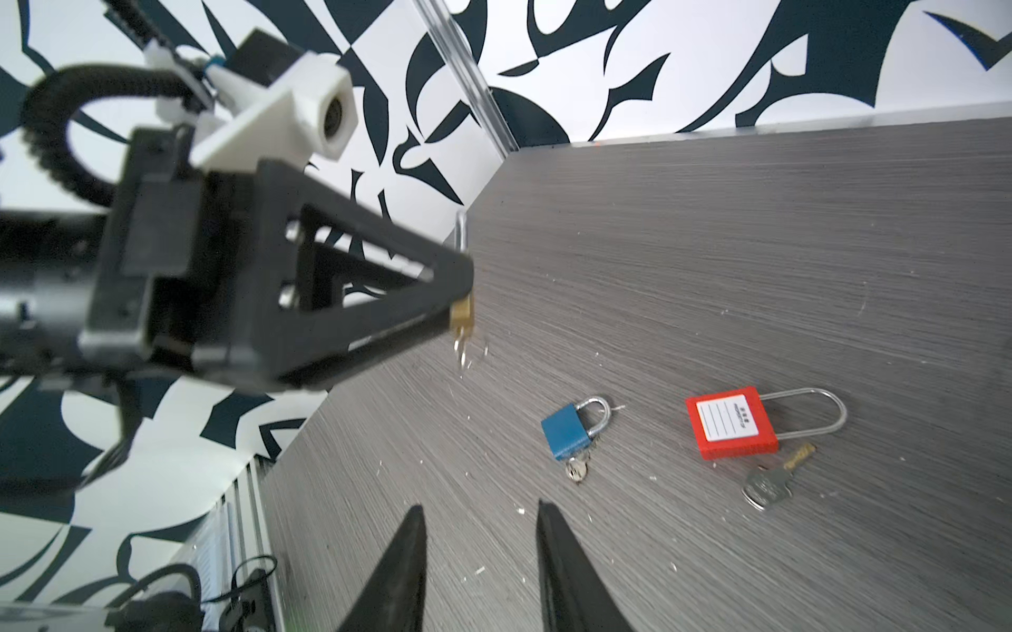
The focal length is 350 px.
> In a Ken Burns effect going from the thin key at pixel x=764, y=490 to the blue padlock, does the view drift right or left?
left
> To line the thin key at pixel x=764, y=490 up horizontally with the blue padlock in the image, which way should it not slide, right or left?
right
